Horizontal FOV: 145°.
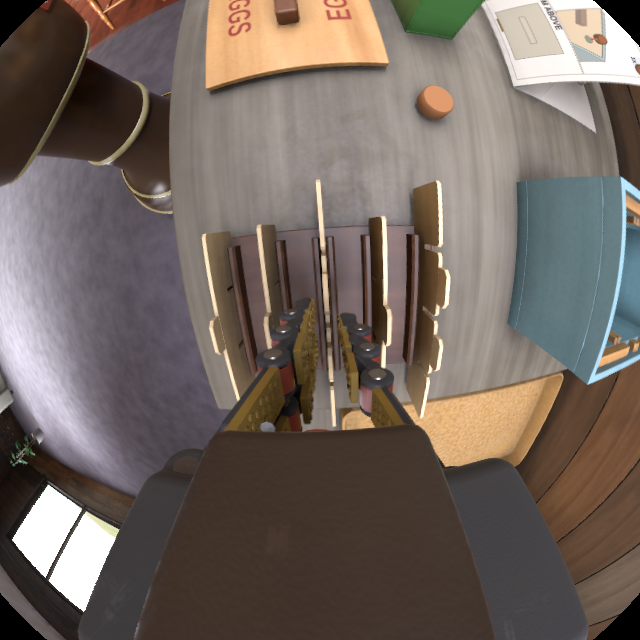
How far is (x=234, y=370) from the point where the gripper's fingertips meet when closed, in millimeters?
93

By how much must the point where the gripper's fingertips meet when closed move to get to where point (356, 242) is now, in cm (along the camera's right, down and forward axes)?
(2.7, -7.9, 4.5)

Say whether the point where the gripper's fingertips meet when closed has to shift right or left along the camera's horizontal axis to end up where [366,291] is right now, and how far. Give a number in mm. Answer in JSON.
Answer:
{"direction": "right", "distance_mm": 35}

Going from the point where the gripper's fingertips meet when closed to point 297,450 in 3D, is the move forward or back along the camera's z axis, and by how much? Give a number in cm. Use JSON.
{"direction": "back", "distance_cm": 14.0}

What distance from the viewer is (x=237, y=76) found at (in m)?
0.15

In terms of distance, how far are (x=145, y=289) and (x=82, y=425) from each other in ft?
6.22

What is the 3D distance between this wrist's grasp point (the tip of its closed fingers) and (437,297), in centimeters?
8.7

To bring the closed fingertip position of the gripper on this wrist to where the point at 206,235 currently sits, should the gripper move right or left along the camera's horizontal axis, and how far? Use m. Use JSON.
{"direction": "left", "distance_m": 0.087}

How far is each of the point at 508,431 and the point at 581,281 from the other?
0.45m

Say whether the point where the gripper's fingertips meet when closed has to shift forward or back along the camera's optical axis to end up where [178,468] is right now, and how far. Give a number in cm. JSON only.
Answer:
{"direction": "back", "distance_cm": 12.0}

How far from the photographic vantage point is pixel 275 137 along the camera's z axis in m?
0.19

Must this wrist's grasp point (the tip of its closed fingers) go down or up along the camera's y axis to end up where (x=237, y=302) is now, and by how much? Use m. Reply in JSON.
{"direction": "up", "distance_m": 0.027}

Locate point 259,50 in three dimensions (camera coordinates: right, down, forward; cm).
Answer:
(-5.7, -25.3, 13.6)

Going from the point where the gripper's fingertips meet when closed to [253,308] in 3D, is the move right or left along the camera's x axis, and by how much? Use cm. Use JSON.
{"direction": "left", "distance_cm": 6.9}

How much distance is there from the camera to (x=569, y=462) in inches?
11.82

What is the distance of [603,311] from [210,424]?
1.64 metres

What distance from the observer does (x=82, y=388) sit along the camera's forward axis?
4.348ft

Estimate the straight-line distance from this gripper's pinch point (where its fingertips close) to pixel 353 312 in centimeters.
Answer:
7.6

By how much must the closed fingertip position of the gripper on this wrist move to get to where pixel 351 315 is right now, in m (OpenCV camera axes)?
(0.017, -0.014, 0.006)

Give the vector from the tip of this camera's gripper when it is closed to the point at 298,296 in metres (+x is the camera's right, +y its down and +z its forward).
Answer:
(-0.025, -0.033, 0.064)
